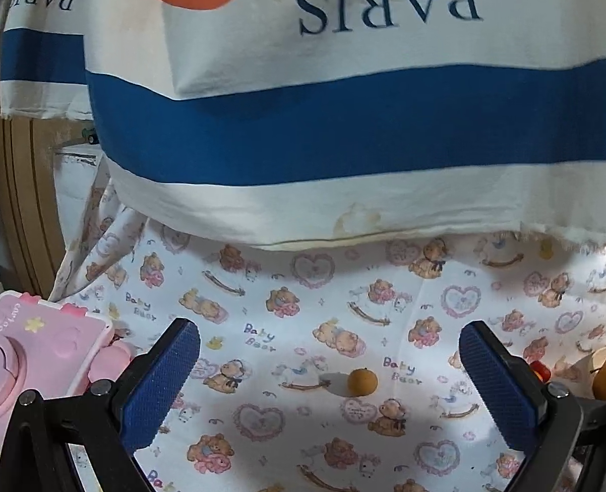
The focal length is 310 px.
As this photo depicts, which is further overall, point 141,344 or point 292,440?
point 141,344

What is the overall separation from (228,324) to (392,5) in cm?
29.6

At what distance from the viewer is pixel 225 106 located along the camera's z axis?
0.183 m

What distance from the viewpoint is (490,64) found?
0.138m

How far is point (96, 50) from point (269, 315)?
0.851 ft

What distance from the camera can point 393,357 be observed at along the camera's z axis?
0.262 meters

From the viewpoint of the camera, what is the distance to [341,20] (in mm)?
155

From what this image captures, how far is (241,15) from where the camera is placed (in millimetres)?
150

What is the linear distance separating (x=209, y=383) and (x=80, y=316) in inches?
6.18

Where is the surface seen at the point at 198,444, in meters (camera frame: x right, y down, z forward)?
(-0.073, 0.135, 0.170)

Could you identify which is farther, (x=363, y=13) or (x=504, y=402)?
(x=363, y=13)

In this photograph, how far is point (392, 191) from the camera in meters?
0.176

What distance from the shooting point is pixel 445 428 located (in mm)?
192

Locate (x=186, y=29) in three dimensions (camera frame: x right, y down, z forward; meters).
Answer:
(-0.086, -0.151, 0.169)

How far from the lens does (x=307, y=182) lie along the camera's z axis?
7.35 inches

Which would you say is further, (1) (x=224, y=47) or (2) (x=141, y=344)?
(2) (x=141, y=344)

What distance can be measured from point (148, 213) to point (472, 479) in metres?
0.299
